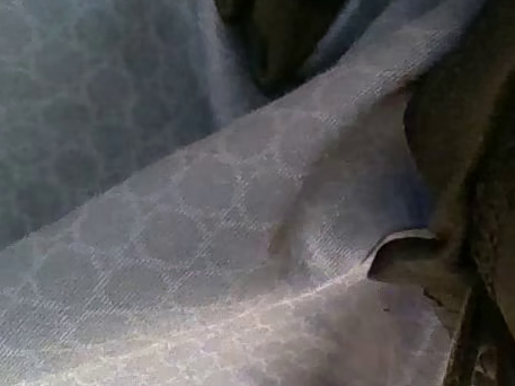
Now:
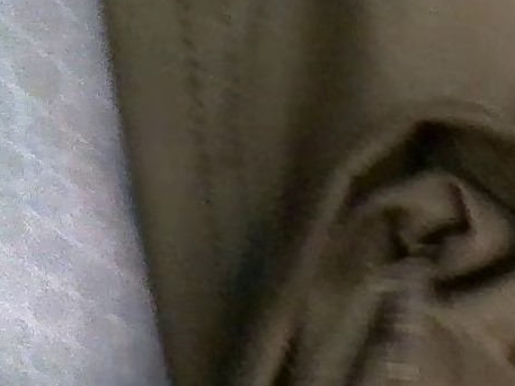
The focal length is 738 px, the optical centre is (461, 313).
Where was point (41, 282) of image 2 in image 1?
out of view
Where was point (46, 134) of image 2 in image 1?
out of view
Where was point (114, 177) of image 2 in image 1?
out of view
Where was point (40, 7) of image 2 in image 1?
out of view
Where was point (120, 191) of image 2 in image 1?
out of view
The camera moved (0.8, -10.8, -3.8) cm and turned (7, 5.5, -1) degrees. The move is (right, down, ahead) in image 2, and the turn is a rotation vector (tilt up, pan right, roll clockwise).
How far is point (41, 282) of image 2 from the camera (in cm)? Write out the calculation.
In image 1: out of view, so can't triangulate
Depth ≈ 12.9 cm
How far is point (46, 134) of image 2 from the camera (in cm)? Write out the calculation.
In image 1: out of view, so can't triangulate
Depth ≈ 12.1 cm
